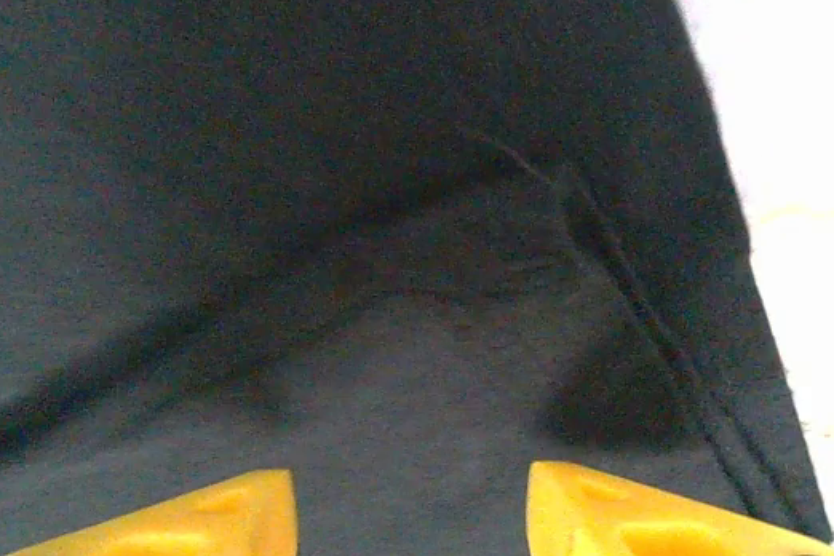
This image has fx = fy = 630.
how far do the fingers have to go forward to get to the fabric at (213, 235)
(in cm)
1.0 cm
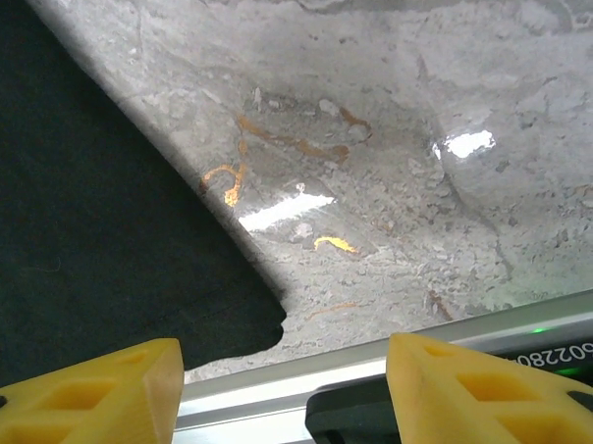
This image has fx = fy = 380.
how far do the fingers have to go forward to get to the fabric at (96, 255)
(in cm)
5.3 cm
